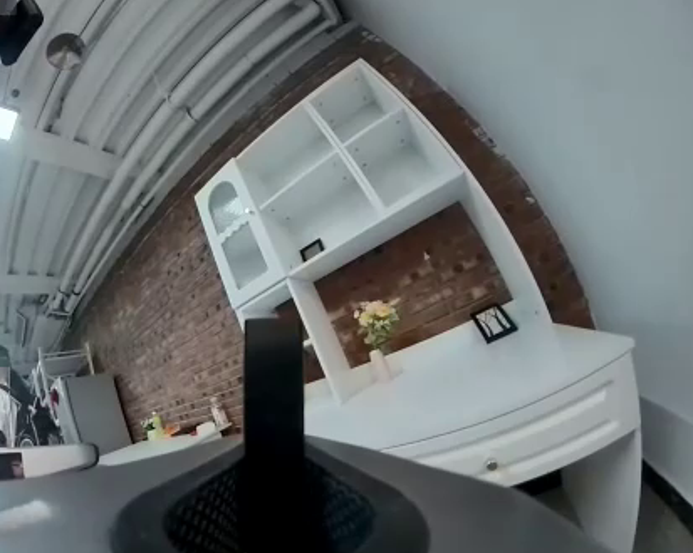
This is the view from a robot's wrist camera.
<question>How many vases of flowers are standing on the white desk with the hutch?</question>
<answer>Just one</answer>
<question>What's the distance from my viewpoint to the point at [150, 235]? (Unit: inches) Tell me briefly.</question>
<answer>Somewhere near 66.3in.</answer>
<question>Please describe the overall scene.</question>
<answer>A white desk with a shelved hutch stands against a reddish-brown brick wall, with flowers and a dark-framed item on its top. White pipes run along the ceiling, and a plain pale wall is on the right. A dark upright piece and a grey surface fill the bottom foreground, and the view is tilted and curved by a wide lens.</answer>
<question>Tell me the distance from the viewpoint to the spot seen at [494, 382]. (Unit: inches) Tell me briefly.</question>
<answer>Depth: 20.5in.</answer>
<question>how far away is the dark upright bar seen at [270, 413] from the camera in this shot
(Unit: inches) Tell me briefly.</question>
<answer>Roughly 3.2in.</answer>
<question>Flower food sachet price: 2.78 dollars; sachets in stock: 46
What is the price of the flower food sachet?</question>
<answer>2.78 dollars</answer>
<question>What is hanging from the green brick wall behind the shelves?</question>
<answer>The brick wall behind the shelves is reddish-brown, not green.</answer>
